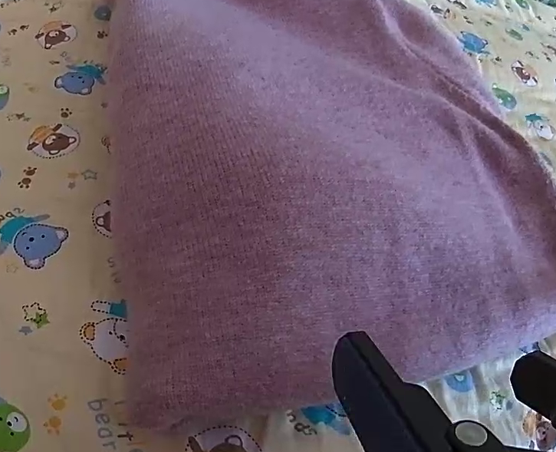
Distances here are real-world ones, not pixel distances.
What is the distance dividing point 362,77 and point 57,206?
17.4 cm

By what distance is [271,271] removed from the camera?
160 mm

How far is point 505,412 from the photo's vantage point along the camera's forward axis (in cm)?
20.6

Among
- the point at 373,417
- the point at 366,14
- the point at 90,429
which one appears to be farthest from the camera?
the point at 366,14

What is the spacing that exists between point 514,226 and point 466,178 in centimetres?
3.5

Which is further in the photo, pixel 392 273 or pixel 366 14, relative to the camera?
pixel 366 14

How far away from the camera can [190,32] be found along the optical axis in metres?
0.222

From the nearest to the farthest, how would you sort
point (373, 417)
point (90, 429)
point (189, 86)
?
point (373, 417), point (90, 429), point (189, 86)

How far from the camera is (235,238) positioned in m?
0.164

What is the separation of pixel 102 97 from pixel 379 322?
22.0cm

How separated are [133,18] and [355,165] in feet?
0.460

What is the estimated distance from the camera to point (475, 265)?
19.2 centimetres

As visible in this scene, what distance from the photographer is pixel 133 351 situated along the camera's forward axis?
0.156 m

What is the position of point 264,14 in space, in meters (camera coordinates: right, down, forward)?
(-0.004, -0.140, 0.296)

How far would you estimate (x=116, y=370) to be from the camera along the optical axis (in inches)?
6.92

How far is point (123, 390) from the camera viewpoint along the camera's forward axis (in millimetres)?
171

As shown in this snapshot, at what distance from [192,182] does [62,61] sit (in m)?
0.199

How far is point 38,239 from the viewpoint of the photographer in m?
0.208

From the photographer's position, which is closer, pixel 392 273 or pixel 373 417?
pixel 373 417

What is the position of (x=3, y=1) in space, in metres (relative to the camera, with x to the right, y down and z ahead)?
(-0.217, -0.187, 0.311)

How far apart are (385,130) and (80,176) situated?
0.528 ft

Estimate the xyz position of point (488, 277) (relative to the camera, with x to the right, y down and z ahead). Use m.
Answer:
(0.093, 0.022, 0.193)

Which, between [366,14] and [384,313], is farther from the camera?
[366,14]
